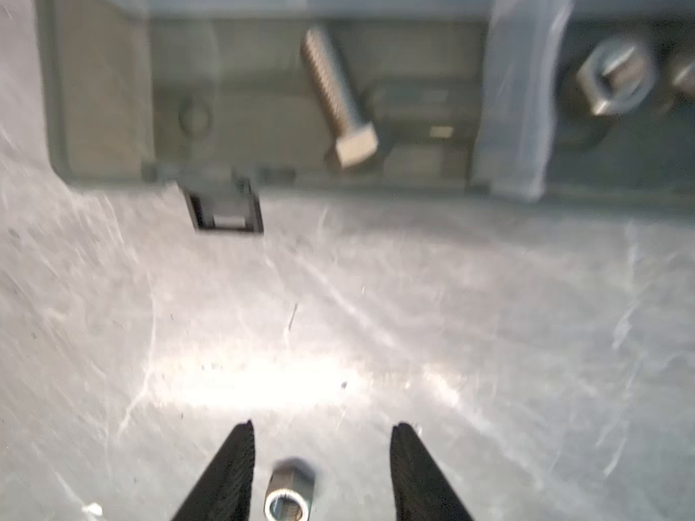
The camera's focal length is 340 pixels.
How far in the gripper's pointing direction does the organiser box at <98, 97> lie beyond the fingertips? 0.076 m
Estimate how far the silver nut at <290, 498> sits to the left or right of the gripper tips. 0.015 m to the left
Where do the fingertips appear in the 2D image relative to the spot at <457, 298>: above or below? below
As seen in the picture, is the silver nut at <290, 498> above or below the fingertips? below
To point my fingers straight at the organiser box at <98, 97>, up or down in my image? up
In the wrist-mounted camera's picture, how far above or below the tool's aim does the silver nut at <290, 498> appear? 0.101 m down
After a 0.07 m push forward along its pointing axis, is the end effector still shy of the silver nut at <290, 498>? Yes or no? no
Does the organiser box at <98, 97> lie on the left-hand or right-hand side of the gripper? left
